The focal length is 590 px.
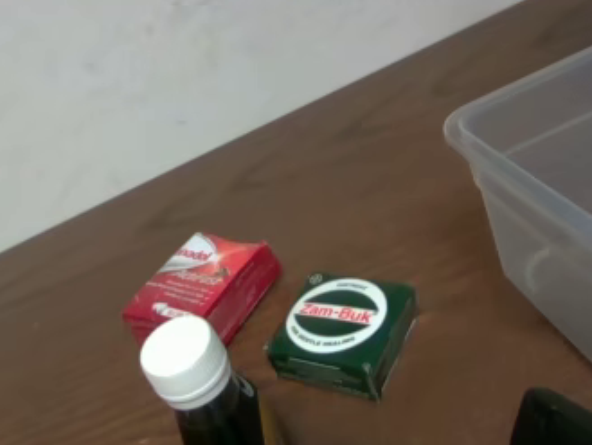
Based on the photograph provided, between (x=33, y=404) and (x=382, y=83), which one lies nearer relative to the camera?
(x=33, y=404)

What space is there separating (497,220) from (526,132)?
48mm

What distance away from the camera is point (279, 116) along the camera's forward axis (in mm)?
641

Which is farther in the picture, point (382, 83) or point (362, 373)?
point (382, 83)

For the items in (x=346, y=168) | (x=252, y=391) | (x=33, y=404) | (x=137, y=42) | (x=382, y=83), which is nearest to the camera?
(x=252, y=391)

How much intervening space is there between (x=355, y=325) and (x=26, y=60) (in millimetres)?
430

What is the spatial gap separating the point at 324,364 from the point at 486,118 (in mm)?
147

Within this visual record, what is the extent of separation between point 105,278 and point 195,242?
0.128 metres

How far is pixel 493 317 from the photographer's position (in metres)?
0.327

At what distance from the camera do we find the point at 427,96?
22.11 inches

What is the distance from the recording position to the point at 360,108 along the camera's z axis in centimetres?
59.0

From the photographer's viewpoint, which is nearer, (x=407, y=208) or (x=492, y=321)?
(x=492, y=321)

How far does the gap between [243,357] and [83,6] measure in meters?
0.381

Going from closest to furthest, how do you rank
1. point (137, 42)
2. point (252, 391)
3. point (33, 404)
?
point (252, 391) < point (33, 404) < point (137, 42)

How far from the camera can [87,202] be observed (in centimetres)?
62.5

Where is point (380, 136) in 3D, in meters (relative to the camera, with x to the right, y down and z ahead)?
(0.073, -0.077, 0.531)

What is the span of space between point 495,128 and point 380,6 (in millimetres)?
363

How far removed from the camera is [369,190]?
46.8 cm

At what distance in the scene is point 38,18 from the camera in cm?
53.1

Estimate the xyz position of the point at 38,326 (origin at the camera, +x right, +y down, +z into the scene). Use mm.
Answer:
(-216, 88, 469)

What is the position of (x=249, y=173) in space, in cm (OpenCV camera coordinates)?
(-4.6, -4.6, 55.8)

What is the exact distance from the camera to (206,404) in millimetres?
212

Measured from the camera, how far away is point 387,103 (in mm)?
576
